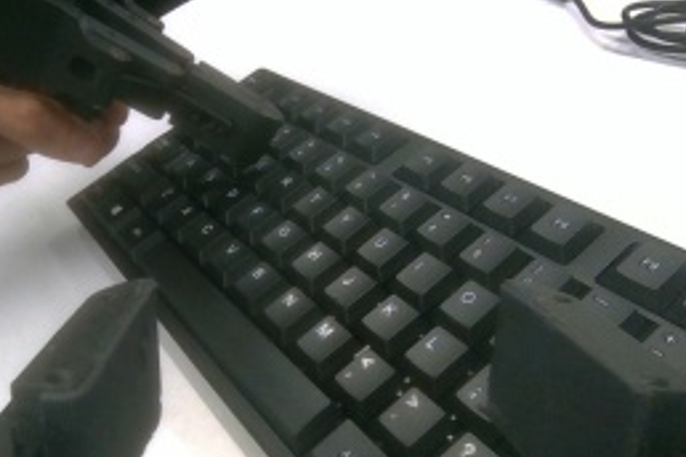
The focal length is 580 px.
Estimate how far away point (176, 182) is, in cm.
26.8
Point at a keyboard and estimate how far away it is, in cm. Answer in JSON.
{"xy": [331, 253], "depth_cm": 20.3}
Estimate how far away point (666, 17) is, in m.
0.26
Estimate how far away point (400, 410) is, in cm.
15.6
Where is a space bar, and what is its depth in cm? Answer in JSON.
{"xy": [275, 386], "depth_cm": 17.6}
